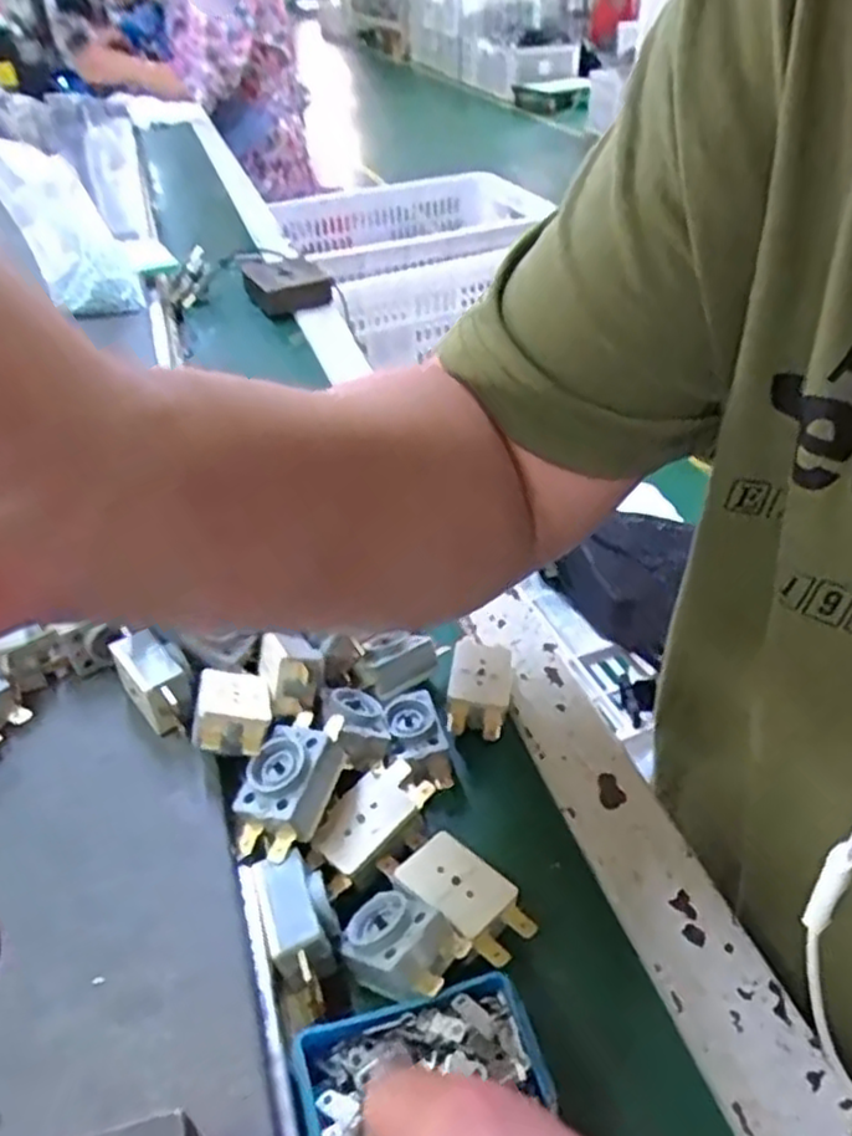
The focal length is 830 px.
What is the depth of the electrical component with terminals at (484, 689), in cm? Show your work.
Opposite edges: (472, 636), (455, 736)
Actual size ≈ 4.6 cm
Size in pixels = √((472 - 455)² + (736 - 636)²) = 101 px
Depth = focal length · actual size / size in pixels = 830 · 4.6 / 101 = 37.8 cm
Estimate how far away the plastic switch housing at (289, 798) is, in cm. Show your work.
Opposite edges: (305, 714), (242, 859)
Actual size ≈ 6.0 cm
Size in pixels = √((305 - 242)² + (859 - 714)²) = 158 px
Depth = focal length · actual size / size in pixels = 830 · 6.0 / 158 = 31.5 cm
